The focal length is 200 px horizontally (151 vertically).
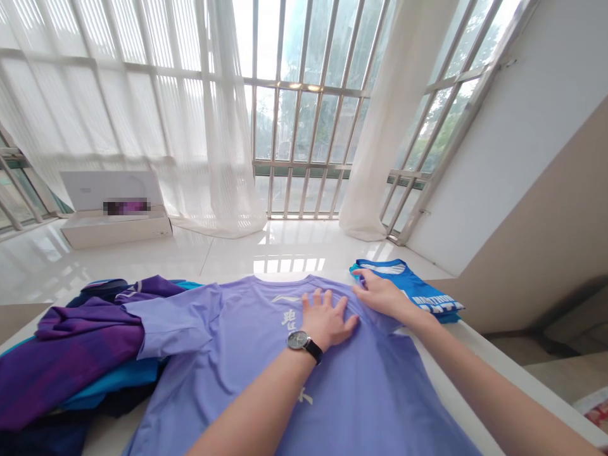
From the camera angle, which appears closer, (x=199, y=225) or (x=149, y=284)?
(x=149, y=284)

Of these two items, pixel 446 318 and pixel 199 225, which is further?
pixel 199 225

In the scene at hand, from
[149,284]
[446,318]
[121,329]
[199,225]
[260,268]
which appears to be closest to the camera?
[121,329]

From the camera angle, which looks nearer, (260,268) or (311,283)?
(311,283)

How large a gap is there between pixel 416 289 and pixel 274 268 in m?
1.131

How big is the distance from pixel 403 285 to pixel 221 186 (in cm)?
91.3

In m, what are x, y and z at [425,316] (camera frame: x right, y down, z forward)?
(0.173, 0.170, 0.308)

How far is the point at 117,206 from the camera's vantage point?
33.43 inches

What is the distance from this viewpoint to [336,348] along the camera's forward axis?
376mm

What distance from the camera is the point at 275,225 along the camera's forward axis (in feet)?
4.109

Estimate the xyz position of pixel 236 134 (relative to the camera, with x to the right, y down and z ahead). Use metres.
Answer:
(-0.307, -0.554, 0.849)

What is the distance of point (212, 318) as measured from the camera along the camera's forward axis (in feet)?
1.275

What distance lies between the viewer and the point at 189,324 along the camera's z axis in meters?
0.324

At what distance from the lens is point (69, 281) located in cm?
113.5

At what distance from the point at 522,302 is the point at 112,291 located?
4.969 feet

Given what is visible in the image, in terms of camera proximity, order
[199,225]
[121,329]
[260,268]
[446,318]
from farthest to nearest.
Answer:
[260,268] → [199,225] → [446,318] → [121,329]

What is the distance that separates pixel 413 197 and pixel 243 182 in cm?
84.3

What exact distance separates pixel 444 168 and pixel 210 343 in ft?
3.362

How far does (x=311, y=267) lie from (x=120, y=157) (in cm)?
145.9

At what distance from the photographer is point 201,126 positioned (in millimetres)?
777

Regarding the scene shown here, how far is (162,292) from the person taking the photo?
0.402 m

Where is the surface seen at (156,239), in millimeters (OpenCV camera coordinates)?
(-750, 76, 914)

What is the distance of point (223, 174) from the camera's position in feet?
3.044
